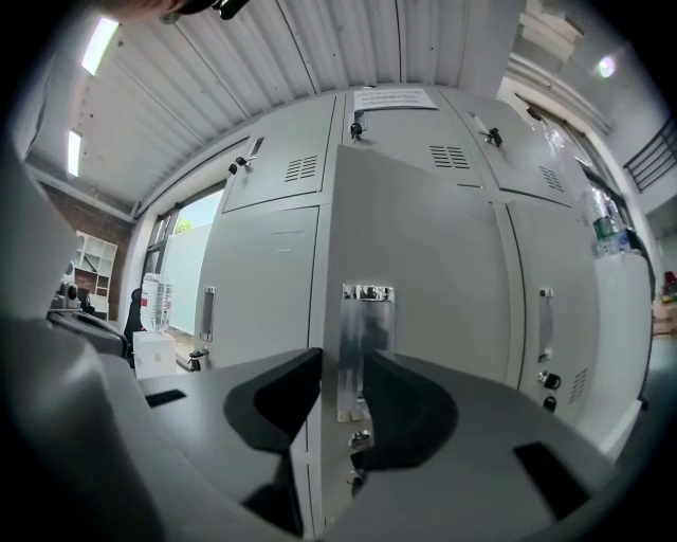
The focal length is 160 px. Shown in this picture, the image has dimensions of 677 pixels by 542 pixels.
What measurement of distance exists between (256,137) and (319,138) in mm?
260

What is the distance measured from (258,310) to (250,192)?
26.5 cm

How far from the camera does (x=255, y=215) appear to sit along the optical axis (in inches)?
11.36

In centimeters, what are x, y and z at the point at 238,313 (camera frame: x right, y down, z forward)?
(-17.8, 7.4, 24.6)

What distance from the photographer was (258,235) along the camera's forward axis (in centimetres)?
27.3

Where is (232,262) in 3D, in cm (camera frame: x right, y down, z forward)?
(-21.1, -1.8, 27.5)

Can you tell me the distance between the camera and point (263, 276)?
0.821 feet

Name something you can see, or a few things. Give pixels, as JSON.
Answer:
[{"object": "metal door handle", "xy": [364, 317]}]

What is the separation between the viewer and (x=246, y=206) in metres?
0.306

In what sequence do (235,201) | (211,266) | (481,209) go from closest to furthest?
(481,209) < (211,266) < (235,201)

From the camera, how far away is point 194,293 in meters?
1.261

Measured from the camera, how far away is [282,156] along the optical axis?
1.041 feet

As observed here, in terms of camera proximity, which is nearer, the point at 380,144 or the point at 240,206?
the point at 380,144

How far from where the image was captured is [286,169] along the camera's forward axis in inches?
11.85

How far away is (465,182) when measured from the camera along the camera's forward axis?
20.8 centimetres

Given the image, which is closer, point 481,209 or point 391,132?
point 481,209

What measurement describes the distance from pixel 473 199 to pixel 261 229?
36.8 cm

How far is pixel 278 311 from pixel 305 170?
0.270m
